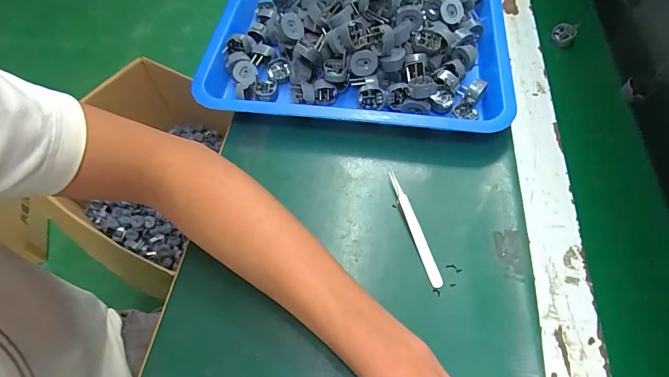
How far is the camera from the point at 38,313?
295mm

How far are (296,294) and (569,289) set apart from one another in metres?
0.223

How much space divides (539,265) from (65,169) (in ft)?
1.173

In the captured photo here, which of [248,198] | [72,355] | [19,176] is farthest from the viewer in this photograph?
[72,355]

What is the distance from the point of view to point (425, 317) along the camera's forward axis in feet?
0.971

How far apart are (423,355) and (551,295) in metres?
0.129

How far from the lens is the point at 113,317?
1.578 feet

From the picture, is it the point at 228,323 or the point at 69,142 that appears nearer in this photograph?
the point at 69,142

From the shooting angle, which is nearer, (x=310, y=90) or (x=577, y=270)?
(x=577, y=270)

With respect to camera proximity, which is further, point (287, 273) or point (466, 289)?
point (466, 289)

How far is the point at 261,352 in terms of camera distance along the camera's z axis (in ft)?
0.930

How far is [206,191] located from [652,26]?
1.338 metres

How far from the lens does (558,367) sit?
0.272 meters

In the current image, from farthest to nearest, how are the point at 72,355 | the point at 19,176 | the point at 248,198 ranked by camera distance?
1. the point at 72,355
2. the point at 248,198
3. the point at 19,176

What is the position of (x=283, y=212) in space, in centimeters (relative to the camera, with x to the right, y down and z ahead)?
(-3.9, 1.8, 28.9)

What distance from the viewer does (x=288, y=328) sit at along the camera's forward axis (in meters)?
0.288

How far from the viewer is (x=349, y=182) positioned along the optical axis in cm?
35.8

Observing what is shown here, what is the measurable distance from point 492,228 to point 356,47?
0.730 feet

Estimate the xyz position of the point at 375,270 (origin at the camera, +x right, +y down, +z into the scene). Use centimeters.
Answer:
(3.5, 6.9, 31.4)

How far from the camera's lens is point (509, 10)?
50.1 centimetres

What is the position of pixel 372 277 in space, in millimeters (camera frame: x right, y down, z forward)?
(32, 75, 311)

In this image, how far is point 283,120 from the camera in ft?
1.336
